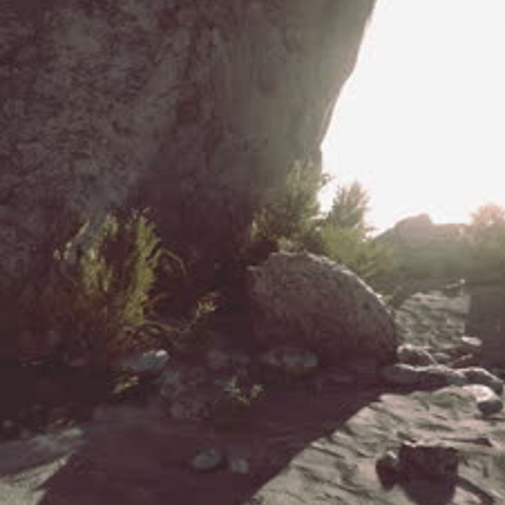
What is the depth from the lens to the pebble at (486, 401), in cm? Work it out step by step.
Opposite edges: (477, 384), (496, 415)
True span across the line of sight ≈ 30.5 cm
Apparent span = √((496 − 477)² + (415 − 384)²) = 36 px
Focal length ≈ 640 px
Depth = focal length × true span / apparent span = 640 × 30.5 / 36 = 542.2 cm
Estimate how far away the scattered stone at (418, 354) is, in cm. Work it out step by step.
Opposite edges: (397, 353), (435, 361)
True span across the line of sight ≈ 39.6 cm
Apparent span = √((435 − 397)² + (361 − 353)²) = 39 px
Depth = focal length × true span / apparent span = 640 × 39.6 / 39 = 649.8 cm
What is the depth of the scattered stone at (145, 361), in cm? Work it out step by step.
Opposite edges: (121, 367), (168, 360)
True span across the line of sight ≈ 39.2 cm
Apparent span = √((168 − 121)² + (367 − 360)²) = 48 px
Depth = focal length × true span / apparent span = 640 × 39.2 / 48 = 522.7 cm
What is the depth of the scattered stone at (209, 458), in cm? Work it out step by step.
Opposite edges: (192, 459), (224, 459)
True span across the line of sight ≈ 19.8 cm
Apparent span = 224 − 192 = 32 px
Depth = focal length × true span / apparent span = 640 × 19.8 / 32 = 396.0 cm
